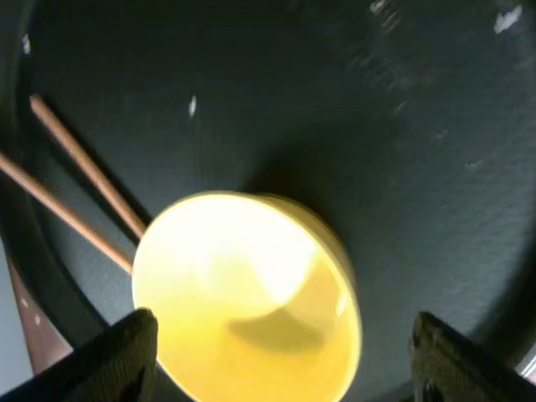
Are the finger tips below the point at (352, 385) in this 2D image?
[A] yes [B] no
[B]

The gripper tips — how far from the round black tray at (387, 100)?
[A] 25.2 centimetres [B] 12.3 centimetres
[B]

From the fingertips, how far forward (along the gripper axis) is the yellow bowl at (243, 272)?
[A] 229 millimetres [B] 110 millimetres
[B]

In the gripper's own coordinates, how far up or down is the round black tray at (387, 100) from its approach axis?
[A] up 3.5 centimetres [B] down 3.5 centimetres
[A]

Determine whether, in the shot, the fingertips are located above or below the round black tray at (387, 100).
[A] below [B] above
[A]

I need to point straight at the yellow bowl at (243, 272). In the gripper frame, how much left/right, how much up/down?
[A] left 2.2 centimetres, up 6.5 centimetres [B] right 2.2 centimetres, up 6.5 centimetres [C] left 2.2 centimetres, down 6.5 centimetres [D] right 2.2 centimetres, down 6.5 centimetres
[C]

